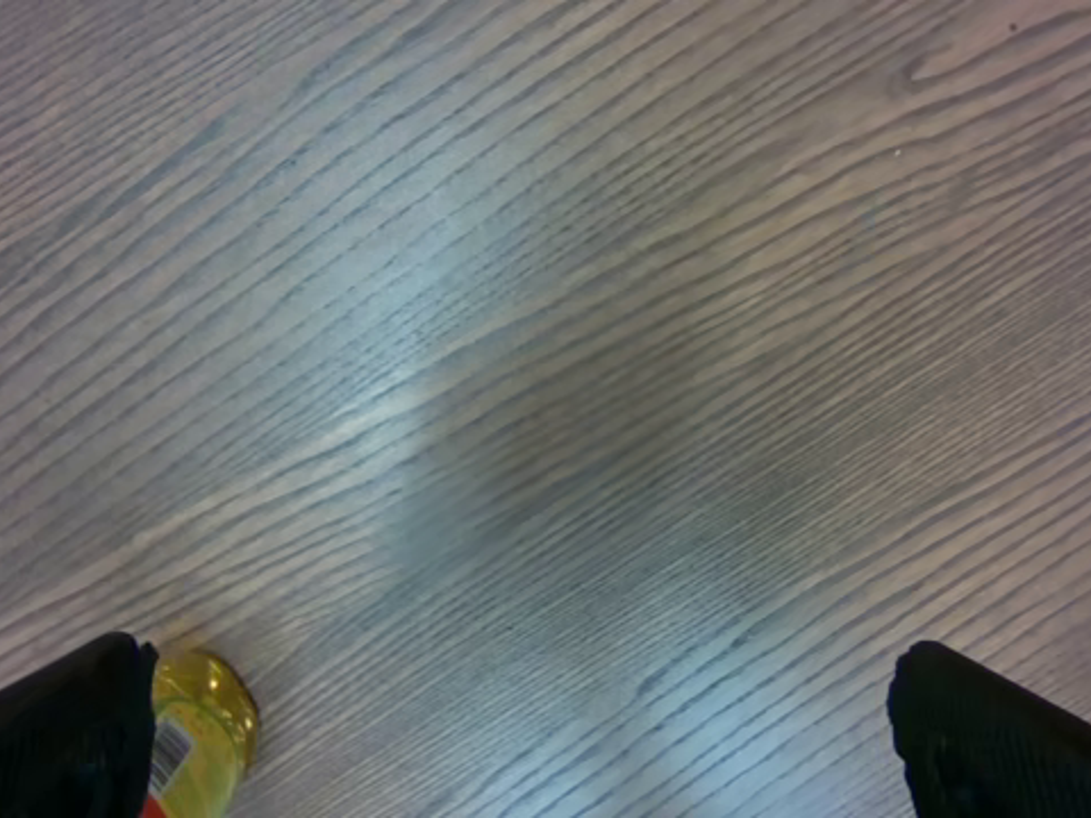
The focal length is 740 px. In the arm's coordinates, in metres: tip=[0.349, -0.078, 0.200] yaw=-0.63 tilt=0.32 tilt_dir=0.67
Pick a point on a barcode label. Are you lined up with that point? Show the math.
Barcode label: at (171, 739)
Spot straight below the gripper: (500, 428)
Gap right in the image ≈ -0.116 m
Gap up in the image ≈ -0.102 m
Image right, in the arm's axes = (cos(yaw), sin(yaw)) = (cos(-0.63), sin(-0.63)) = (0.808, -0.589)
Image up, in the arm's axes = (-sin(yaw), cos(yaw)) = (0.589, 0.808)
Move = gap right × image right + gap up × image up = -0.116 × (0.808, -0.589) + (-0.102) × (0.589, 0.808) = (-0.154, -0.014) m
Goal = tip + move = (0.349, -0.078) + (-0.154, -0.014) = (0.195, -0.092) m
Distance to move = √((-0.154)² + (-0.014)²) = 0.155 m
Lined up (within 0.02 m)? 0.155 ≥ 0.02, so no
